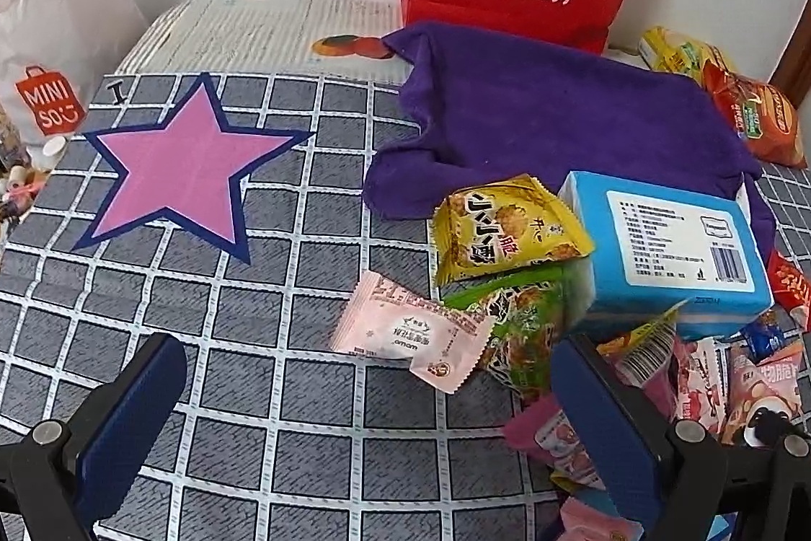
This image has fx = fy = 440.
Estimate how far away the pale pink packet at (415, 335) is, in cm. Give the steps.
Physical size ≈ 7.5 cm
Endpoints: (345, 308), (477, 360)
Size in the image = √((477 − 345)² + (360 − 308)²) = 142 px
Distance from the camera = focal length × physical size ÷ size in the image = 440 × 7.5 ÷ 142 = 23.2 cm
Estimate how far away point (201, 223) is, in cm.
27.1
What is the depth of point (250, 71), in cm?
38.4
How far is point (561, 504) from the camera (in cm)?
17.1
